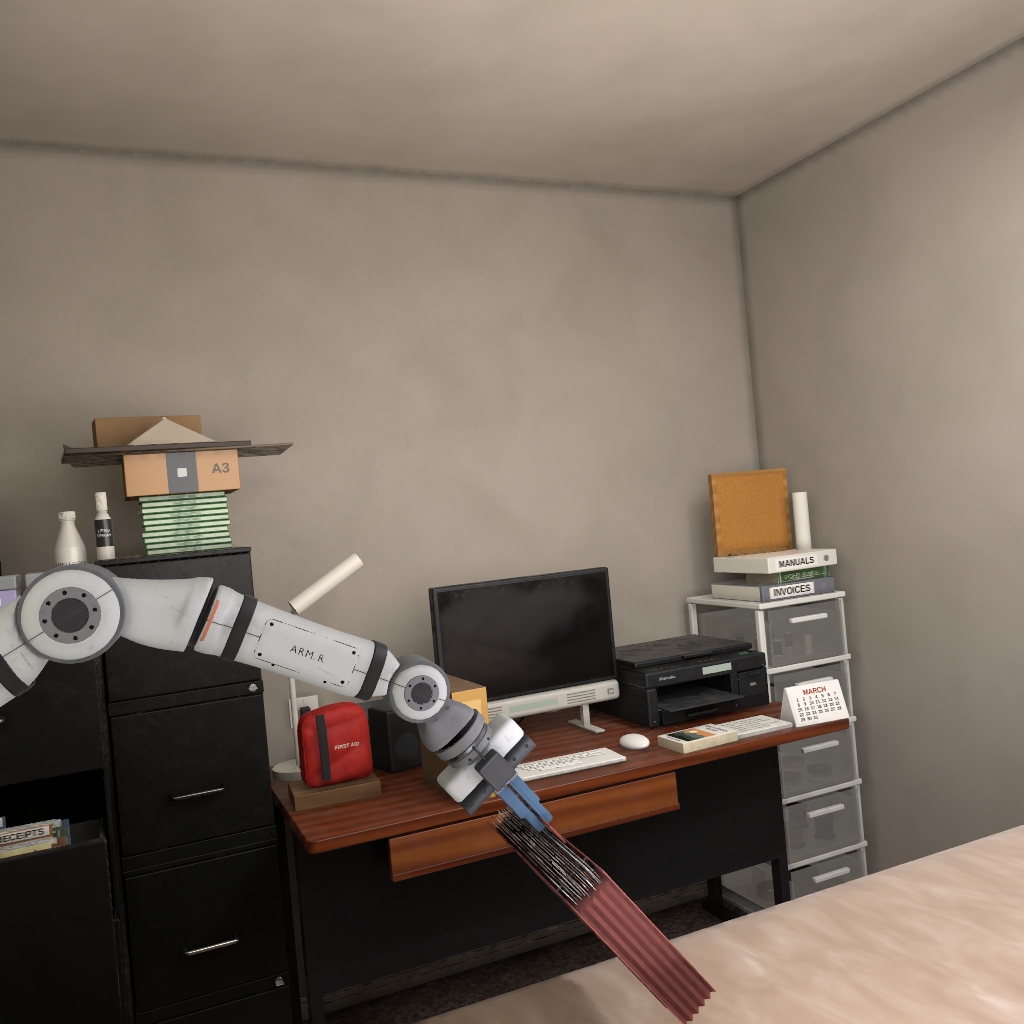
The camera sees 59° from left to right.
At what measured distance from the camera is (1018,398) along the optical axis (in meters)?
2.361

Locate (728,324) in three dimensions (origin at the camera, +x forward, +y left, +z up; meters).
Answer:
(3.273, -0.776, 0.672)

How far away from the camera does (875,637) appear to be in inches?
113.01

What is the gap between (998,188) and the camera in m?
2.364

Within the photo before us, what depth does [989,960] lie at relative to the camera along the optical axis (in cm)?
119.5

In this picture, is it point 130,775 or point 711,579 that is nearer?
point 130,775

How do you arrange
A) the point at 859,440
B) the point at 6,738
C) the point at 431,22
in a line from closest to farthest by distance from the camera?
the point at 6,738, the point at 431,22, the point at 859,440

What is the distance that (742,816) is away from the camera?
261.6 cm

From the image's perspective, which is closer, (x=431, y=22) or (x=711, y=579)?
(x=431, y=22)

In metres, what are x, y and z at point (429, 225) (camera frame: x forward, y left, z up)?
(2.822, 0.255, 0.885)

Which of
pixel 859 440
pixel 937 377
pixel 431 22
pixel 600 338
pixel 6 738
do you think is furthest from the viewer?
pixel 600 338

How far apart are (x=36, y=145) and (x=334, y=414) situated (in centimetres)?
102.8

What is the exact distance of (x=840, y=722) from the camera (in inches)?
96.55

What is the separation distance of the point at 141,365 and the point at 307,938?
4.996 ft

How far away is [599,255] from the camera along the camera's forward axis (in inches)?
120.69

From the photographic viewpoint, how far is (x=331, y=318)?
8.816 ft

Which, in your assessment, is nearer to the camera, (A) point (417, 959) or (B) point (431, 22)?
(B) point (431, 22)

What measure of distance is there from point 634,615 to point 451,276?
1258 millimetres

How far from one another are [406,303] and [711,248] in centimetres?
117.5

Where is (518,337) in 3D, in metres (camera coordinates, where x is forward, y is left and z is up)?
(2.933, -0.021, 0.560)

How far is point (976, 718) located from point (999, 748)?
0.096m

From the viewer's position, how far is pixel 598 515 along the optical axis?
3030 mm

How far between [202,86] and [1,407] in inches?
37.42
